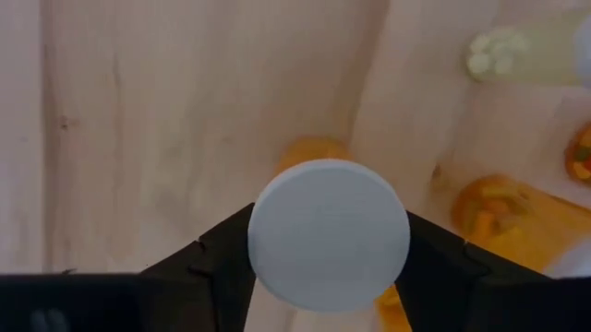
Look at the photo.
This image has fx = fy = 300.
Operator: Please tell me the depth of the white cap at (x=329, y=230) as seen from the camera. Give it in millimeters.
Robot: 79 millimeters
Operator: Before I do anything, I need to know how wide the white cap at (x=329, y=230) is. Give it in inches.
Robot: 1.7 inches
